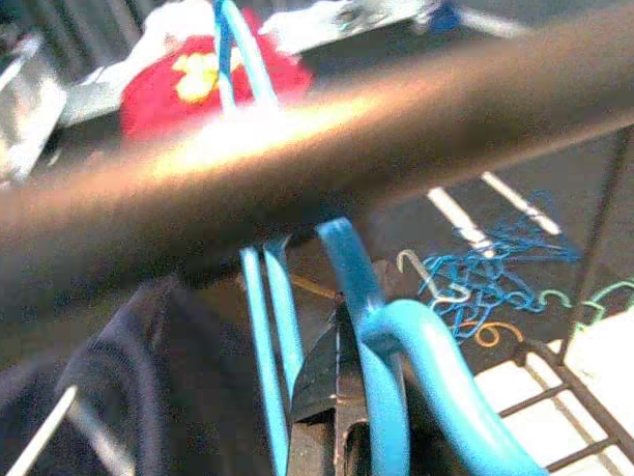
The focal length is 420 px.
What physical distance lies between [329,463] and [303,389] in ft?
0.042

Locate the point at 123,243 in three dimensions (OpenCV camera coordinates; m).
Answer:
(-0.054, 0.001, 0.119)

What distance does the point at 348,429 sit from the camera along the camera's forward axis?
0.062 metres

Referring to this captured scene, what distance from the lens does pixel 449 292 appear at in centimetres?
109.9

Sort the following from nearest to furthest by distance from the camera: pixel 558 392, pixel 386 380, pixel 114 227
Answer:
1. pixel 386 380
2. pixel 114 227
3. pixel 558 392

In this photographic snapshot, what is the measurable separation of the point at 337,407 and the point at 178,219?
0.075 m

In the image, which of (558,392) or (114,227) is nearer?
(114,227)

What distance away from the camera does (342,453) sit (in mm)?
60

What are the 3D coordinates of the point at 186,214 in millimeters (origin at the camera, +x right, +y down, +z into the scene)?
(-36, -7, 118)

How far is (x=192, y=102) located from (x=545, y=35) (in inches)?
47.06

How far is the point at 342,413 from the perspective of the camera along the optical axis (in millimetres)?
63

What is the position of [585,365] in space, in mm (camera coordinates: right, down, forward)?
(585, 278, 904)

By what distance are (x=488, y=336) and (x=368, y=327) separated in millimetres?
1030

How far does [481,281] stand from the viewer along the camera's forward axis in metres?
1.103

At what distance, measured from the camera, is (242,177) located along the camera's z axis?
116mm

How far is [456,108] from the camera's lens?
77mm

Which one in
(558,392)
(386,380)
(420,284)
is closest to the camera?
(386,380)

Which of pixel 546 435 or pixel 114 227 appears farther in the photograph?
pixel 546 435

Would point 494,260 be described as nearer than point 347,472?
No

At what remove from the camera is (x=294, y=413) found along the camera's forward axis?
0.069 metres

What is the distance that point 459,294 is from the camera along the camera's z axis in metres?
1.089

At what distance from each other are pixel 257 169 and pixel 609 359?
1065 millimetres
